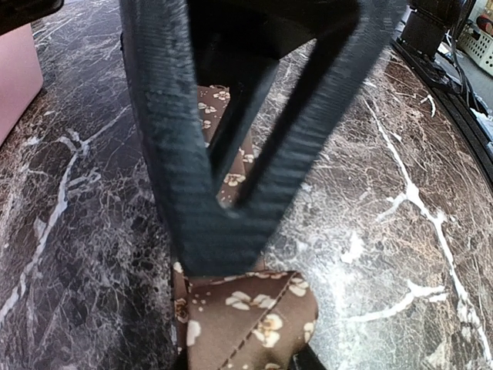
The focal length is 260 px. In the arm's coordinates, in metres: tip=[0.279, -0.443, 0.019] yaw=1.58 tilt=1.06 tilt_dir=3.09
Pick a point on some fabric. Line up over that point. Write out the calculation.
Fabric: pixel (247, 321)
Where the gripper would land: (246, 326)
Error right in the picture ≈ -0.004 m
Error up in the picture ≈ -0.002 m
Picture right, in the arm's axes = (cos(yaw), sin(yaw)) = (cos(1.58), sin(1.58)) = (-0.009, 1.000)
Picture up, in the arm's axes = (-sin(yaw), cos(yaw)) = (-1.000, -0.009)
Move = error right × picture right + error up × picture up = -0.004 × (-0.009, 1.000) + (-0.002) × (-1.000, -0.009) = (0.002, -0.004) m
Goal = tip + move = (0.279, -0.443) + (0.002, -0.004) = (0.281, -0.447) m
Length of the move = √(0.002² + (-0.004)²) = 0.004 m
Lined up before the move (within 0.02 m)? 0.004 < 0.02, so yes
